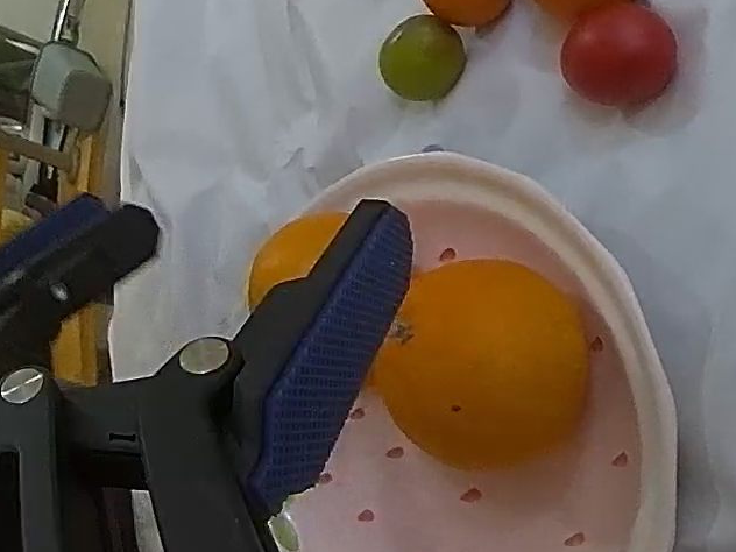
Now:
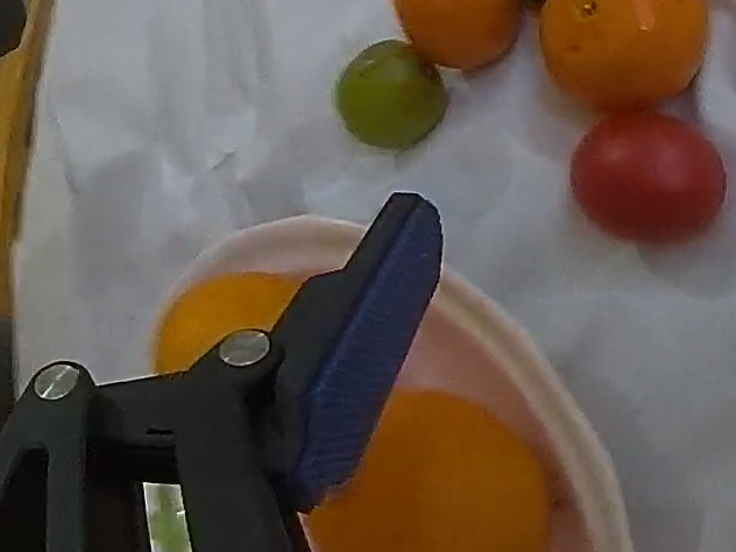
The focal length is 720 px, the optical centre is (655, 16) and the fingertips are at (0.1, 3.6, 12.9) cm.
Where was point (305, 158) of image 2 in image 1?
[360, 132]
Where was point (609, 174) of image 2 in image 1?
[587, 51]
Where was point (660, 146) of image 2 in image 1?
[621, 24]
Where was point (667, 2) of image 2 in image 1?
out of view
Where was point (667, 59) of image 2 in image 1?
out of view
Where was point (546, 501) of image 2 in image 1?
[586, 344]
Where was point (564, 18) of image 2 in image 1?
out of view
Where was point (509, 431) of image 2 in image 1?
[551, 286]
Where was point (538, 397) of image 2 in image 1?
[565, 245]
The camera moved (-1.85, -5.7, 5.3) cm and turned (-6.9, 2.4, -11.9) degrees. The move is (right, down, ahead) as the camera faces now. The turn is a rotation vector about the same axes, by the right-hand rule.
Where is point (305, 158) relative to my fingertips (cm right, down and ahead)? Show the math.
Same point in image 1: (360, 132)
Lens distortion: large, but it mostly cancels out here
With the camera's turn undone = (360, 132) rotated by (6.9, -2.4, 11.9) degrees = (318, -21)
Parallax in y = -21 - 158 = -179 px
Pixels from centre = -21 - 16 = -37 px
Depth = (focal length * move down - pixels from centre * move ahead) / parallax = (720 * (-5.7) - (-37) * 5.3) / (-179) = (-4104 - (-196.1)) / (-179) = -3907.9 / (-179) = 21.8 cm
Right of the camera ≈ -11.8 cm
Down from the camera ≈ 4.8 cm
Offset = (right, down, depth) - fingertips = (-11.8, 4.8, 21.8) - (0.1, 3.6, 12.9) = (-11.9, 1.2, 8.9) cm
Between the fingers? no
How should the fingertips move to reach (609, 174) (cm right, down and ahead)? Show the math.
Same point in image 1: (587, 51)
Lens distortion: small
With the camera's turn undone = (587, 51) rotated by (6.9, -2.4, 11.9) degrees = (560, -53)
Parallax in y = -53 - 174 = -227 px
Pixels from centre = -53 - 16 = -69 px
Depth = (focal length * move down - pixels from centre * move ahead) / parallax = (720 * (-5.7) - (-69) * 5.3) / (-227) = (-4104 - (-365.7)) / (-227) = -3738.3 / (-227) = 16.5 cm
Right of the camera = (x - centre x) * depth / focal length = (609 - 655) * 16.5 / 720 = -1.1 cm
Down from the camera = (y - centre y) * depth / focal length = (174 - 16) * 16.5 / 720 = 3.6 cm
Offset = (right, down, depth) - fingertips = (-1.1, 3.6, 16.5) - (0.1, 3.6, 12.9) = (-1.2, 0.0, 3.6) cm
Between the fingers? no
